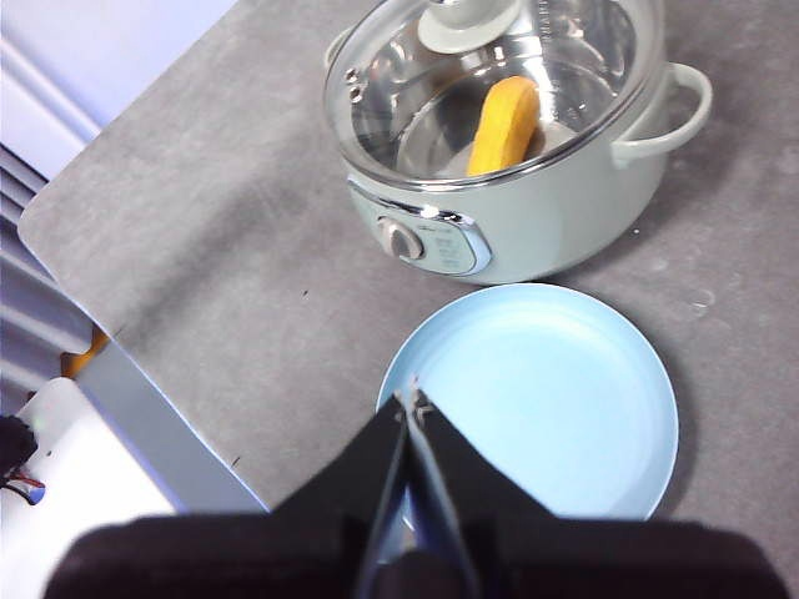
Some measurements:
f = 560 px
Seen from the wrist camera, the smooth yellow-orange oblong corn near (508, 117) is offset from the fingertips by 74 millimetres to the right.
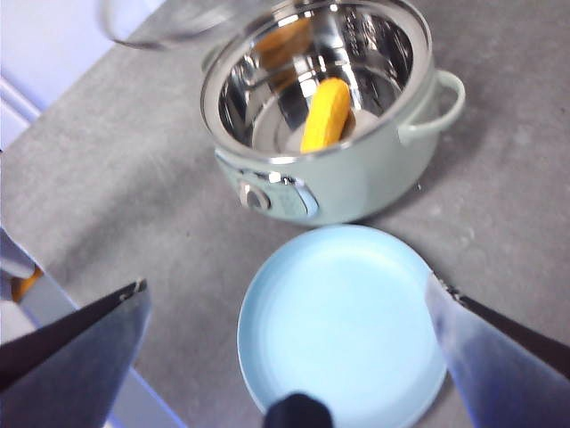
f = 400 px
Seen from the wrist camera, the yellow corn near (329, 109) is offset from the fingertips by 41 millimetres to the right.
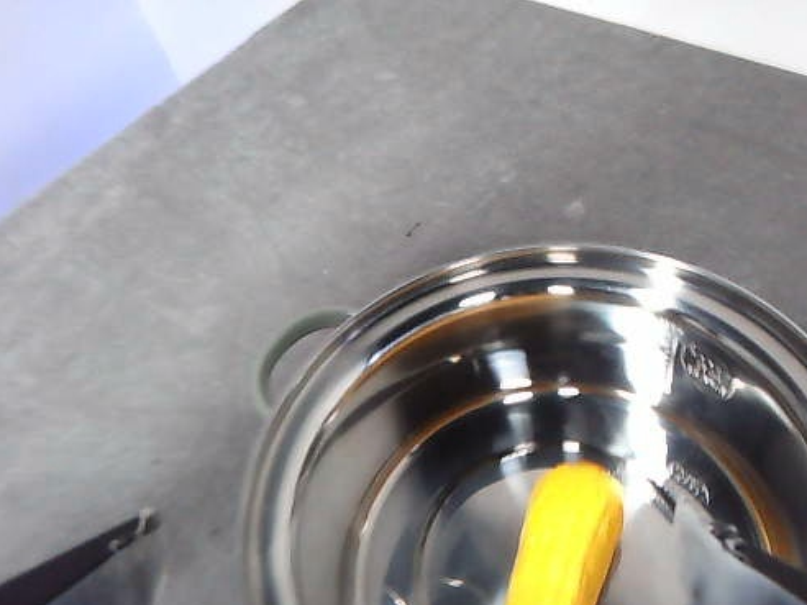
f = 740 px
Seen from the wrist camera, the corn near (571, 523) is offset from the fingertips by 61 millimetres to the right.
